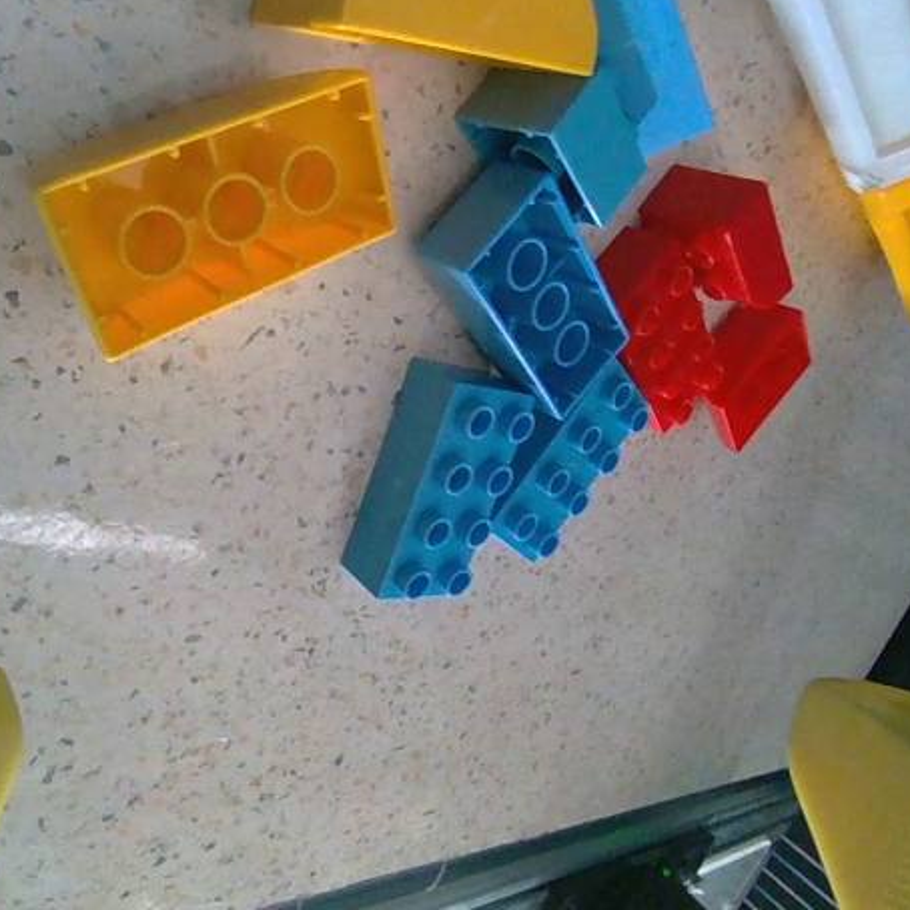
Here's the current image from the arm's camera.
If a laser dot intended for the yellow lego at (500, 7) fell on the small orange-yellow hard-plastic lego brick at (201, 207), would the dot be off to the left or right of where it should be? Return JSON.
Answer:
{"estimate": "left"}
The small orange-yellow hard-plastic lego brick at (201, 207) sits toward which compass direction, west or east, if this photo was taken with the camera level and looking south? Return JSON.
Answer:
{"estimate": "east"}
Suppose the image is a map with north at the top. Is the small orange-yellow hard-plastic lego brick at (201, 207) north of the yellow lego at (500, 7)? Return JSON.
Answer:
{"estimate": "no"}
